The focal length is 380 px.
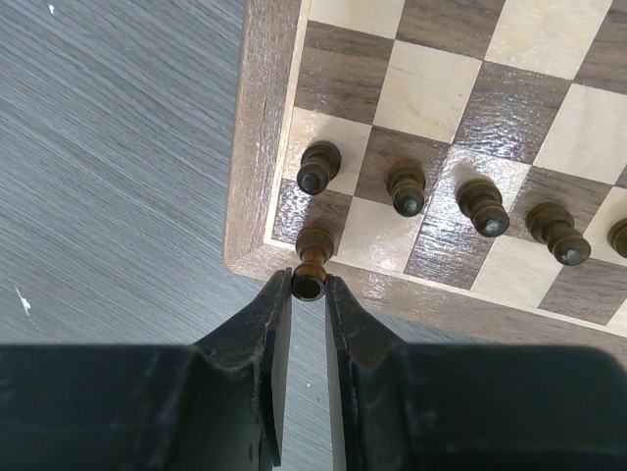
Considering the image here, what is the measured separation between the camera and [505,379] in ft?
0.107

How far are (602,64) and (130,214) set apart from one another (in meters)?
0.218

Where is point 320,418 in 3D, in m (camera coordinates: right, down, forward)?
(0.004, 0.125, 0.261)

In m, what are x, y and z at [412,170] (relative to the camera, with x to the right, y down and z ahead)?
(0.036, -0.024, 0.142)

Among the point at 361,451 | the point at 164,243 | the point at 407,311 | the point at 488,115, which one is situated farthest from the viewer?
the point at 164,243

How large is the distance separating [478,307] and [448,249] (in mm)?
34

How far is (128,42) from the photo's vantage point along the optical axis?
169mm

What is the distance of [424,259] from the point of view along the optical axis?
166 mm

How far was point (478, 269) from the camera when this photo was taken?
0.164 m

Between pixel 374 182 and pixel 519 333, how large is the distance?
9.9 cm

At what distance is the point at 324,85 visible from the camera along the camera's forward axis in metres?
0.140

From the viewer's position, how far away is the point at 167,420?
0.105 feet

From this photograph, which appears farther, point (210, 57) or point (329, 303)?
point (210, 57)

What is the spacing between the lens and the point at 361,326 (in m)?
0.091

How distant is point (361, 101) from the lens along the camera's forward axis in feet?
0.460

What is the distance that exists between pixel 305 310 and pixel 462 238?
0.100 metres

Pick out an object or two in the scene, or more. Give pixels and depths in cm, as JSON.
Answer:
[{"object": "board", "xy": [257, 148], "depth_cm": 15.5}]

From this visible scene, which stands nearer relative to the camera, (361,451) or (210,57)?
(361,451)
